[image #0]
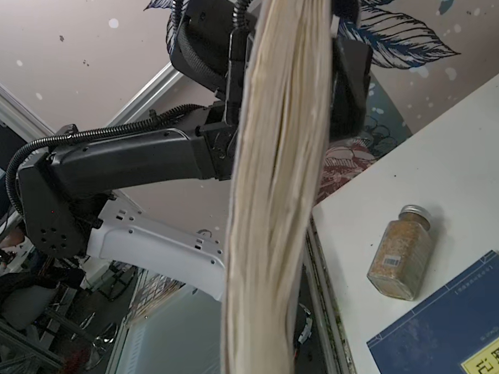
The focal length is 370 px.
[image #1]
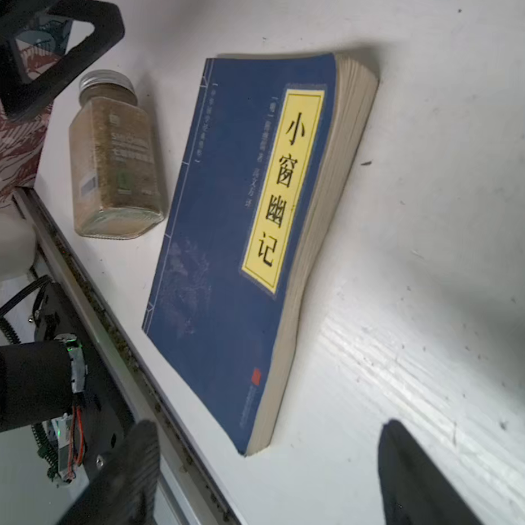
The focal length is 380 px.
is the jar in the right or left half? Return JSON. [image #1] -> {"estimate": "left"}
